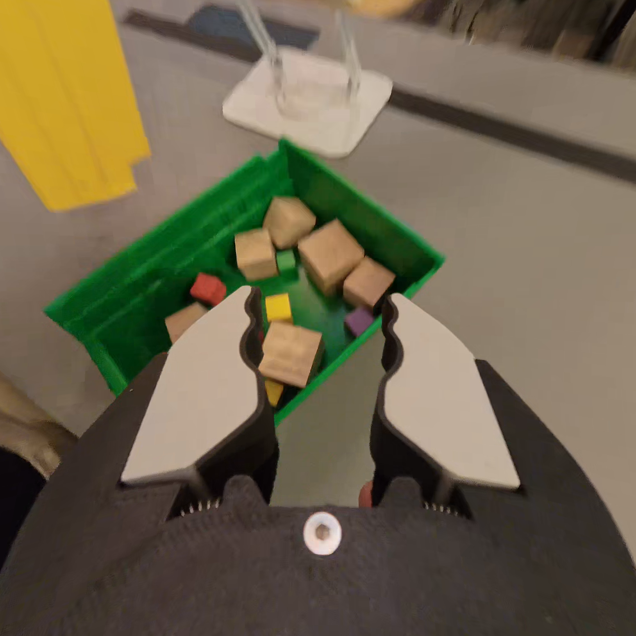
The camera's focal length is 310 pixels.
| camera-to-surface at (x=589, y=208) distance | 37.0 cm |
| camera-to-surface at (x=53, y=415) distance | 35.1 cm |
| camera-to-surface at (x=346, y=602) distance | 4.2 cm |
